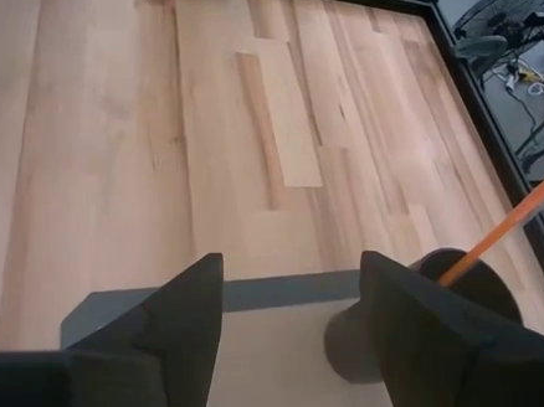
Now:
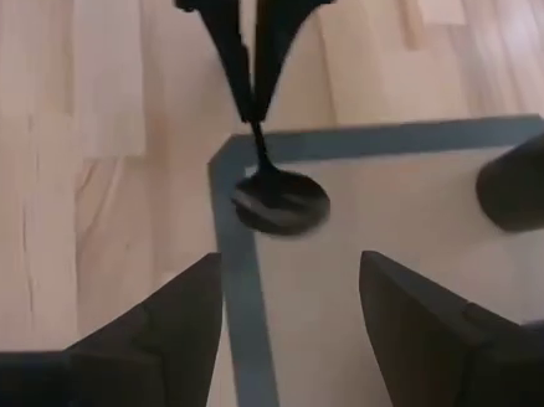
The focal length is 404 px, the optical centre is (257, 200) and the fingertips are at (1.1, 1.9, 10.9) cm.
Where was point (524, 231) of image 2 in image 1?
[366, 383]
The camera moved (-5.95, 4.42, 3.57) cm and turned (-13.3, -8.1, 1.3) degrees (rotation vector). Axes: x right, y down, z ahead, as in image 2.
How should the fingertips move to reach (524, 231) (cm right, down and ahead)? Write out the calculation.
Same point in image 1: (366, 383)
Lens distortion: small
Without the rotation = (366, 383) rotated by (13.3, 8.1, -1.3) degrees = (423, 282)
Disparity in x = 423 - 524 = -101 px
Pixels from centre = 423 - 257 = 166 px
Depth = (focal length × move right - pixels from centre × move ahead) / disparity = (404 × (-5.95) - 166 × 3.57) / (-101) = (-2403.8 - 592.62) / (-101) = -2996.42 / (-101) = 29.7 cm
Right of the camera ≈ 19.9 cm
Down from the camera ≈ 2.3 cm
Offset = (right, down, depth) - fingertips = (19.9, 2.3, 29.7) - (1.1, 1.9, 10.9) = (18.8, 0.4, 18.8) cm
Between the fingers? no
